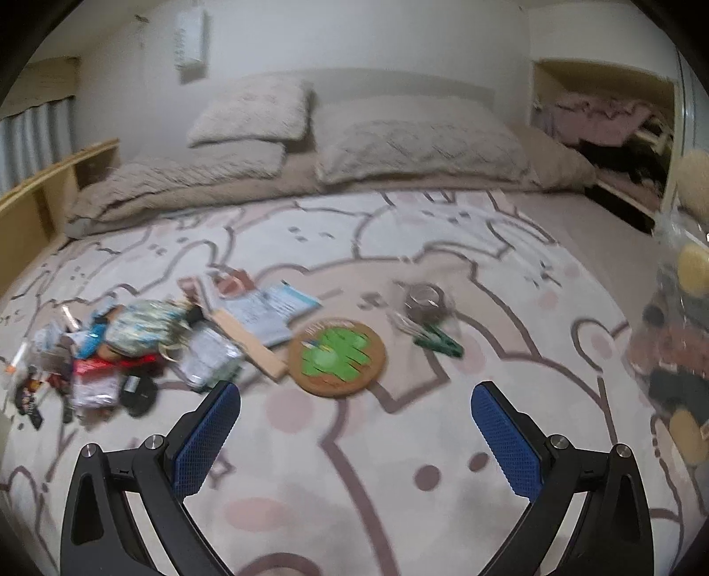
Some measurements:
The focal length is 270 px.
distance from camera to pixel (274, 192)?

63.8 cm

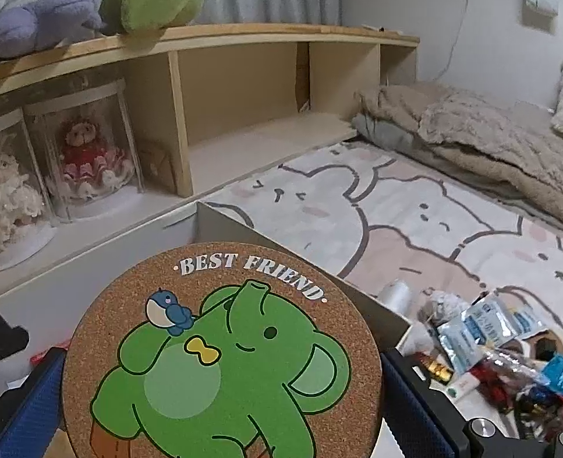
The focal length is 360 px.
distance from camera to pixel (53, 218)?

50.8 cm

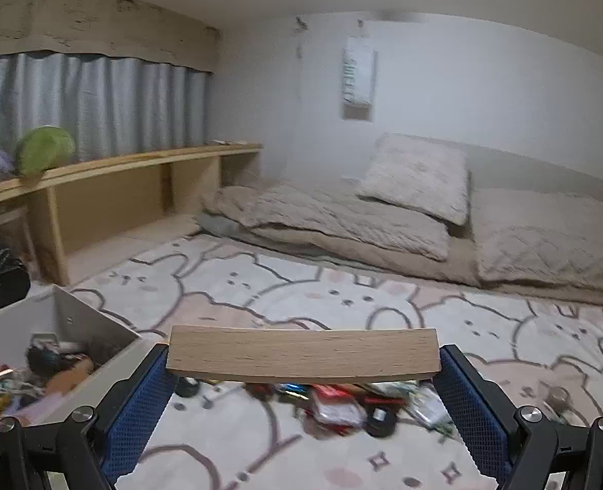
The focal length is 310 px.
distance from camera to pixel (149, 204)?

116.9 cm

